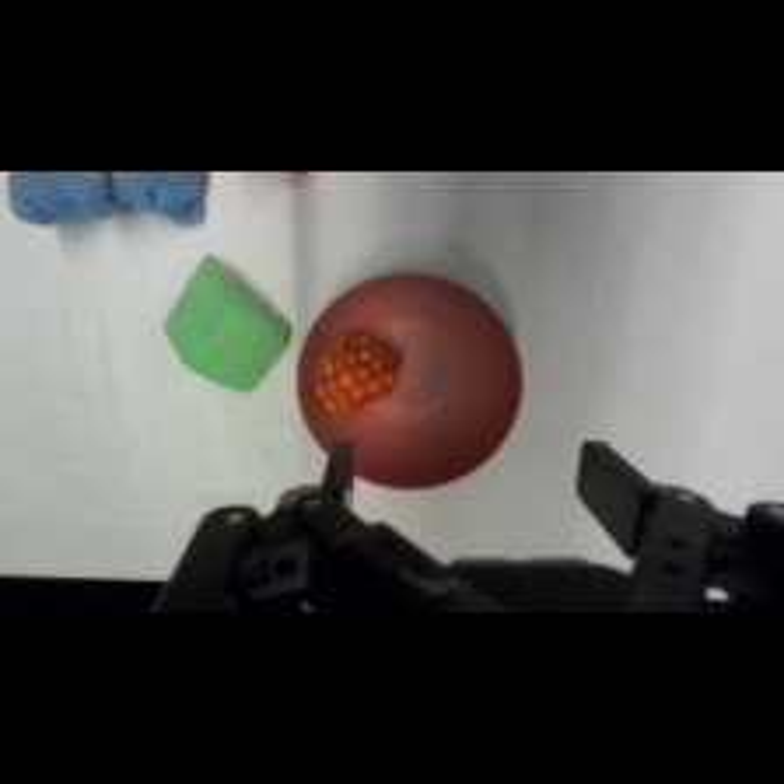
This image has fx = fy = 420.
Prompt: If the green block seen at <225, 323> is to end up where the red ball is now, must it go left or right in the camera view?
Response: right

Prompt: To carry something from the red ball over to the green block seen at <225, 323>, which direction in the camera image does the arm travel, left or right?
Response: left

